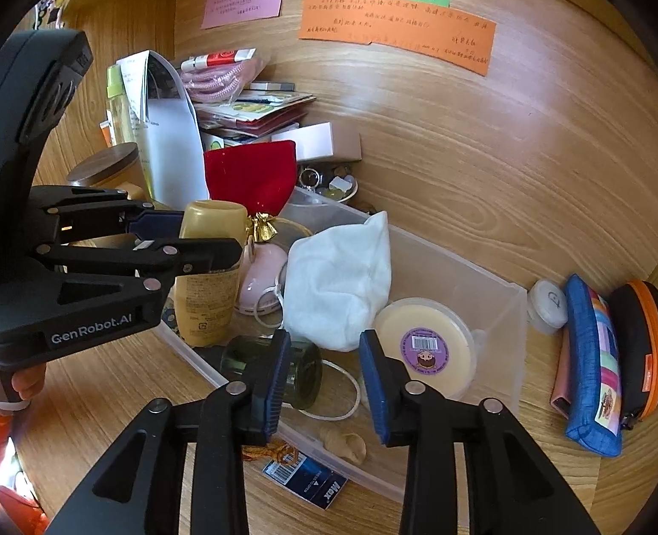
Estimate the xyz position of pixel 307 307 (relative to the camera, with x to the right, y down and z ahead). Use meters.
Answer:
(-0.013, 0.023, 0.153)

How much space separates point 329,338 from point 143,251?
0.341 feet

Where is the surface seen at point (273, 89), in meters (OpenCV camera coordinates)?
(-0.059, -0.194, 0.234)

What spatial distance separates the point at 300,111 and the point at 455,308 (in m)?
0.264

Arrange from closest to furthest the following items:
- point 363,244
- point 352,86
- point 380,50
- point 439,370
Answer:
point 439,370
point 363,244
point 380,50
point 352,86

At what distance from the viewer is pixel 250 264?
19.2 centimetres

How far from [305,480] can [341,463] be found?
0.070 m

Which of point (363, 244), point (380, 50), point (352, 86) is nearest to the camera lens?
point (363, 244)

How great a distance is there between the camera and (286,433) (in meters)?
0.089

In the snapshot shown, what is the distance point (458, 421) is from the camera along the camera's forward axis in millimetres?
63

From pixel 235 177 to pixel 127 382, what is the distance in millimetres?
189

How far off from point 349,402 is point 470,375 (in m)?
0.086

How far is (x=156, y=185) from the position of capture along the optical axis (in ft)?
0.985

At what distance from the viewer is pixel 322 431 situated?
150 millimetres

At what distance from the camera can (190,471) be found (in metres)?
0.116

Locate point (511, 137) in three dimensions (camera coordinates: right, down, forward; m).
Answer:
(0.179, -0.128, 0.189)

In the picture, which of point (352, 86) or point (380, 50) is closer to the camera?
point (380, 50)

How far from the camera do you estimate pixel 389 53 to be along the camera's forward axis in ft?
0.642

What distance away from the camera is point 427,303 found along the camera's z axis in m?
0.149

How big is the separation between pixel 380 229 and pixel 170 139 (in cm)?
25.2

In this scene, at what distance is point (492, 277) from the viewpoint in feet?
0.544

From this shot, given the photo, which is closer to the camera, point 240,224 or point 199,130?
point 240,224

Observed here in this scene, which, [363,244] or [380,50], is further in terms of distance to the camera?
[380,50]
